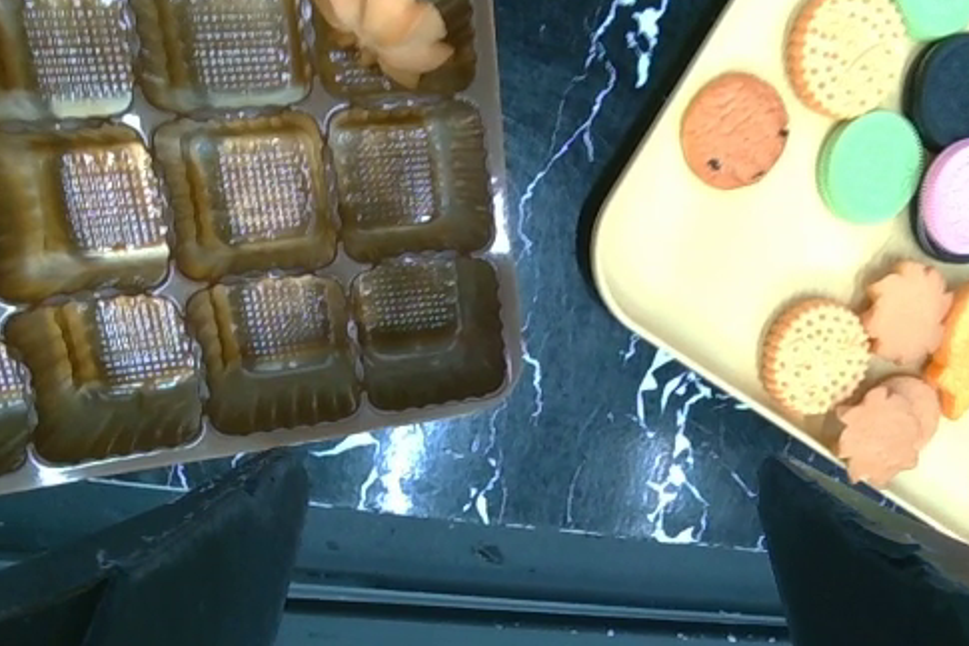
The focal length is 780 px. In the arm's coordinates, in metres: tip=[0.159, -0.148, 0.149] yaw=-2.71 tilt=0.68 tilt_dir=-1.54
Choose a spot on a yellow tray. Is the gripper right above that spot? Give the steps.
Yellow tray: pixel (696, 263)
Going straight down, the gripper lands at: (443, 354)
Error right in the image ≈ 0.106 m
Error up in the image ≈ 0.023 m
Image right, in the arm's axes = (cos(yaw), sin(yaw)) = (cos(-2.71), sin(-2.71)) = (-0.908, -0.418)
Image up, in the arm's axes = (-sin(yaw), cos(yaw)) = (0.418, -0.908)
Move = error right × image right + error up × image up = 0.106 × (-0.908, -0.418) + 0.023 × (0.418, -0.908) = (-0.087, -0.065) m
New position = tip + move = (0.159, -0.148) + (-0.087, -0.065) = (0.072, -0.213) m
Length of the move = √((-0.087)² + (-0.065)²) = 0.109 m
Lined up (within 0.02 m)? 0.109 ≥ 0.02, so no
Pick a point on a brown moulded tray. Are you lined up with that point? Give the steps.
Brown moulded tray: pixel (110, 363)
Going straight down, the gripper lands at: (443, 354)
Error right in the image ≈ -0.100 m
Error up in the image ≈ -0.005 m
Image right, in the arm's axes = (cos(yaw), sin(yaw)) = (cos(-2.71), sin(-2.71)) = (-0.908, -0.418)
Image up, in the arm's axes = (-sin(yaw), cos(yaw)) = (0.418, -0.908)
Move = error right × image right + error up × image up = -0.100 × (-0.908, -0.418) + (-0.005) × (0.418, -0.908) = (0.089, 0.046) m
New position = tip + move = (0.159, -0.148) + (0.089, 0.046) = (0.248, -0.102) m
Length of the move = √(0.089² + 0.046²) = 0.100 m
Lined up (within 0.02 m)? 0.100 ≥ 0.02, so no
